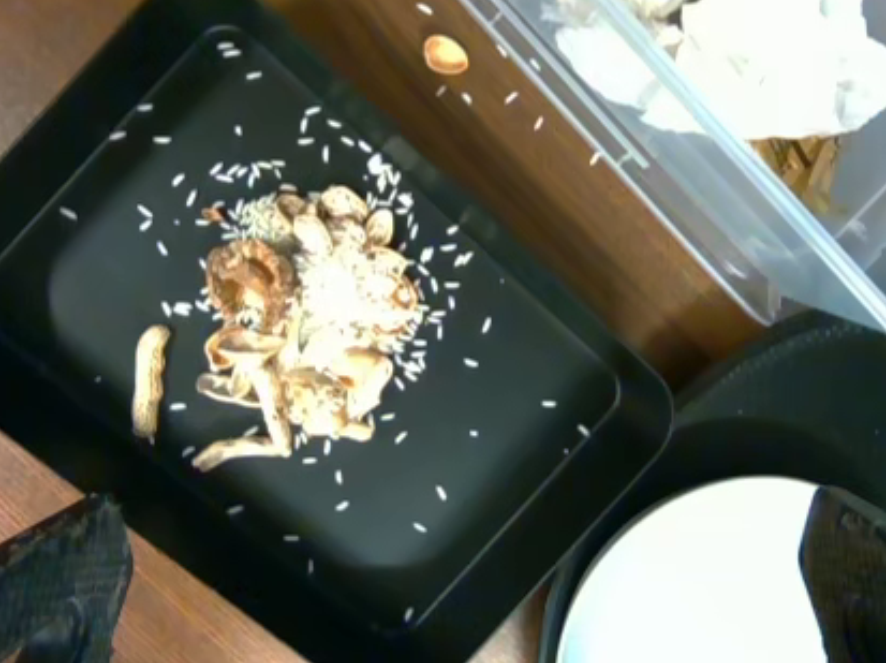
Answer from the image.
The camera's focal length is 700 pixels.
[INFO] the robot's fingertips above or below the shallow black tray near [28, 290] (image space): Below.
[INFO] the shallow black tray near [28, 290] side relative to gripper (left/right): Left.
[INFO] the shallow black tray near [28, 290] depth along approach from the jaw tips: 7.6 in.
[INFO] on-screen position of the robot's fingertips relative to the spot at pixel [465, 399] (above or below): Below.
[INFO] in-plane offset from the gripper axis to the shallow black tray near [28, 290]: Left by 7.4 in / down by 2.4 in.
